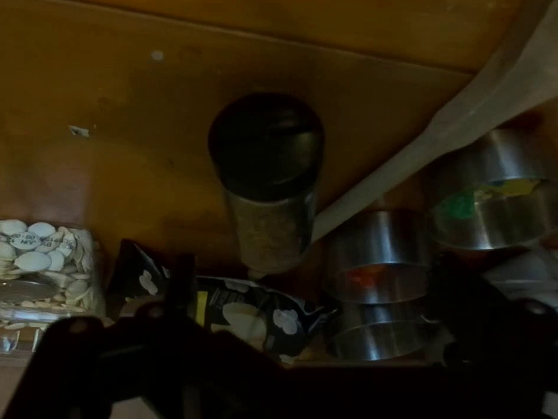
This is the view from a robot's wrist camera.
Towing the black snack packet at x=271, y=319 and the black cap at x=267, y=128 away from the lens together, is the black cap at x=267, y=128 the trailing one? Answer: Yes
If the black snack packet at x=271, y=319 and the black cap at x=267, y=128 swapped places, would the black snack packet at x=271, y=319 look smaller to the camera afterward? Answer: No
